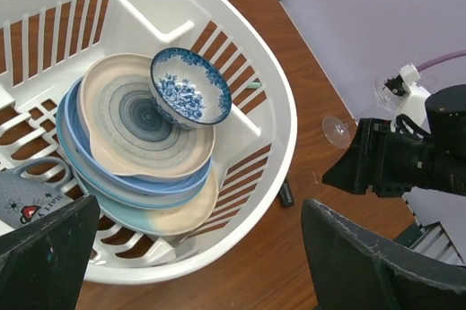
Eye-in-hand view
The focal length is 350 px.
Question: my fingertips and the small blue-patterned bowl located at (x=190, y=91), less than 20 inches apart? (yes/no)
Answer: Yes

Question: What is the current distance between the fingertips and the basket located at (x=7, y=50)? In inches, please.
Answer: 13.0

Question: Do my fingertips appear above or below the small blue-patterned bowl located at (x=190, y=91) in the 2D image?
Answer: Below

